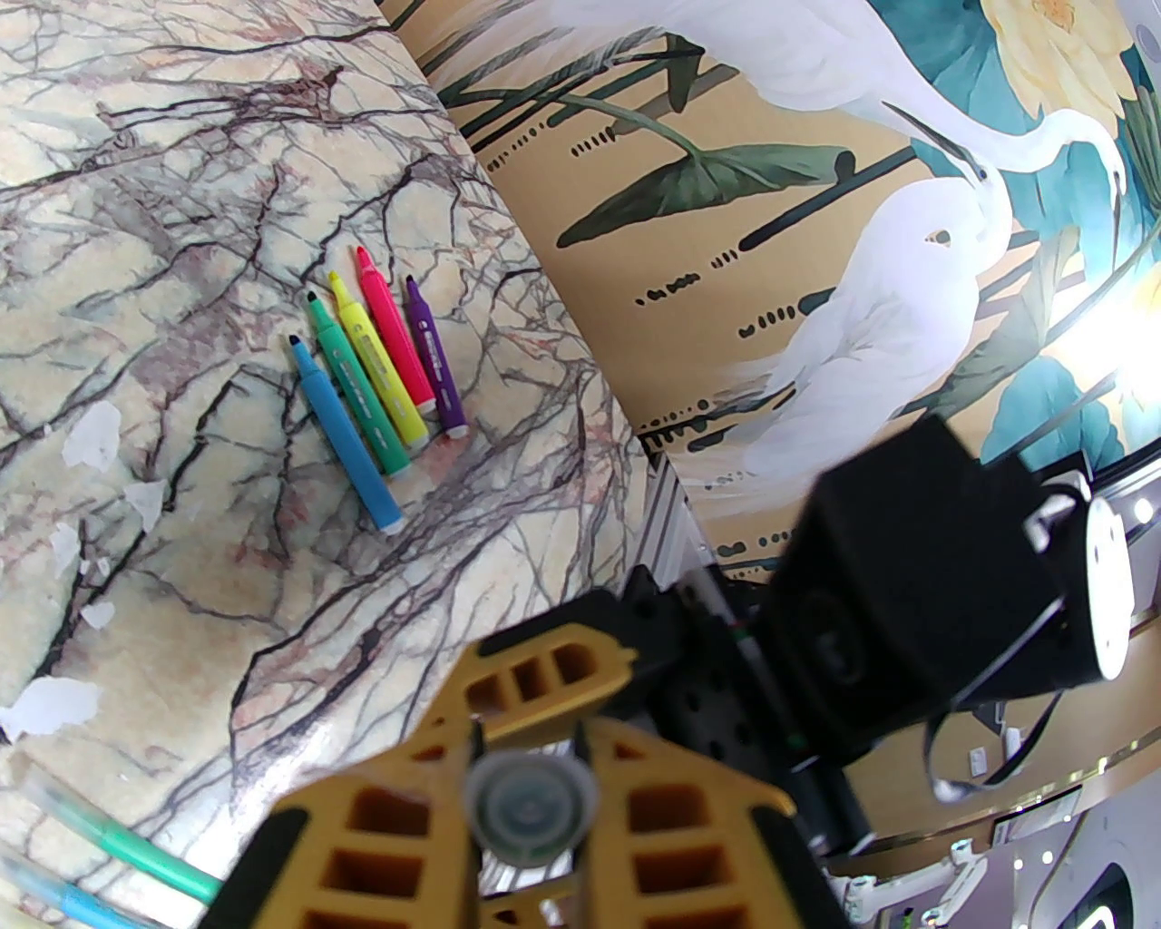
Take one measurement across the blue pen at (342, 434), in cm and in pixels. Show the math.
Physical span ≈ 12.5 cm
Opposite edges: (289, 336), (395, 533)
Span in the image = sqrt((395 - 289)^2 + (533 - 336)^2) = 224 px
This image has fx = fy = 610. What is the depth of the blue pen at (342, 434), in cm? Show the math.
Depth = focal length * physical span / span in the image = 610 * 12.5 / 224 = 34.0 cm
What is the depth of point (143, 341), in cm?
23.9
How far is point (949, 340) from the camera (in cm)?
57.4
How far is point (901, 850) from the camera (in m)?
2.420
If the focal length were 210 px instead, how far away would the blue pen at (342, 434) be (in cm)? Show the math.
Depth = focal length * physical span / span in the image = 210 * 12.5 / 224 = 11.7 cm
